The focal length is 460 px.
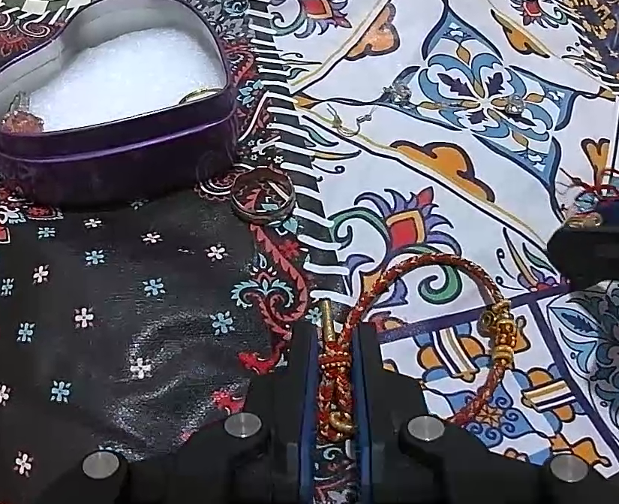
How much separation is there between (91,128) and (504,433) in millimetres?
148

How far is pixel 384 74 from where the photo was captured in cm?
20.3

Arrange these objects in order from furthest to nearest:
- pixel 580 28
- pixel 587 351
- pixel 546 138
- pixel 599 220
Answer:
pixel 580 28 → pixel 546 138 → pixel 599 220 → pixel 587 351

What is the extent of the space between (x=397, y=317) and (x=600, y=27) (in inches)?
10.48

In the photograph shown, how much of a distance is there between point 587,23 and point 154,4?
267 mm

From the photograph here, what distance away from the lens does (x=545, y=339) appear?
5.19 inches

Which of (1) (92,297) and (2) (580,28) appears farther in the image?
(2) (580,28)

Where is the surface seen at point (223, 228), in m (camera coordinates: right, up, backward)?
(-0.027, 0.007, -0.146)

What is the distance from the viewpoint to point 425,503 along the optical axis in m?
0.067

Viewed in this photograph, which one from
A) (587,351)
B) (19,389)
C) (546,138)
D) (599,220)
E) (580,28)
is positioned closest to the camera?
(19,389)

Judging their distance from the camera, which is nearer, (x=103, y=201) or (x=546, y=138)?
(x=103, y=201)

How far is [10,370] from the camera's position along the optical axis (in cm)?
11.1

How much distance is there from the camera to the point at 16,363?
0.112 metres

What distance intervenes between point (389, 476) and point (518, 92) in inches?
8.09

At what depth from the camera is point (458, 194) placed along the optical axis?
0.529 feet

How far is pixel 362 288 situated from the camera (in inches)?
5.41

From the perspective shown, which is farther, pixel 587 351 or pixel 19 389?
pixel 587 351

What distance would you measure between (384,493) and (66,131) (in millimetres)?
129

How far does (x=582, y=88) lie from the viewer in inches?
8.47

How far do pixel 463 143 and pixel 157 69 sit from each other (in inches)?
4.91

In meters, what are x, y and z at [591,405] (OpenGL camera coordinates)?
(0.085, -0.048, -0.116)

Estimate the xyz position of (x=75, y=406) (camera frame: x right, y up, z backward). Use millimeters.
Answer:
(-62, -41, -105)

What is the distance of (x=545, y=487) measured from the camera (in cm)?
6.3
